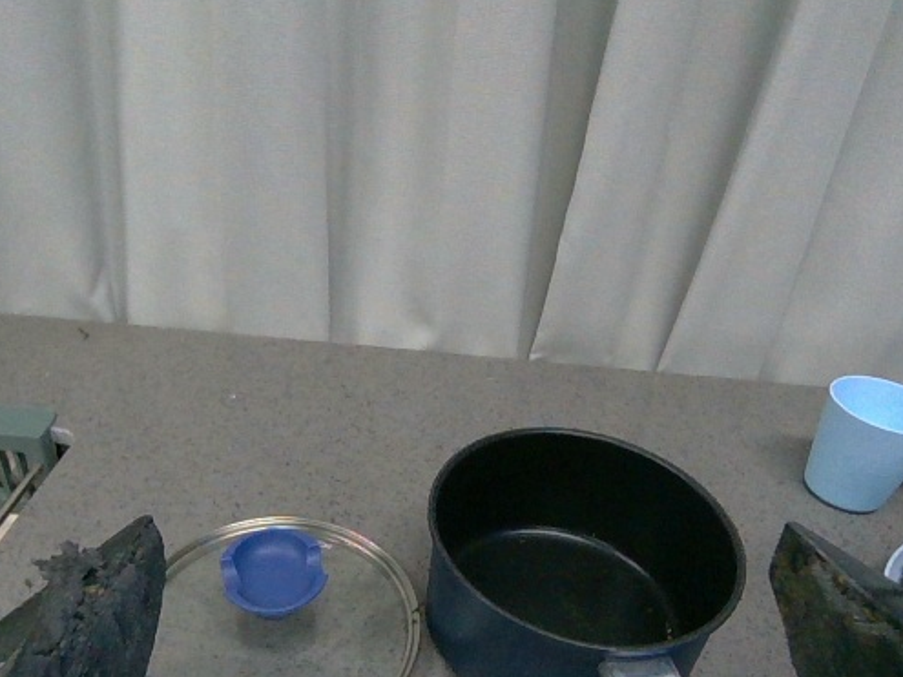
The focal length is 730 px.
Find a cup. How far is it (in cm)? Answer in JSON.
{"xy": [880, 426], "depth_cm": 50.6}
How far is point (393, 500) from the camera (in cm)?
52.9
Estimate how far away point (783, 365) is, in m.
0.710
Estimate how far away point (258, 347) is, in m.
0.704
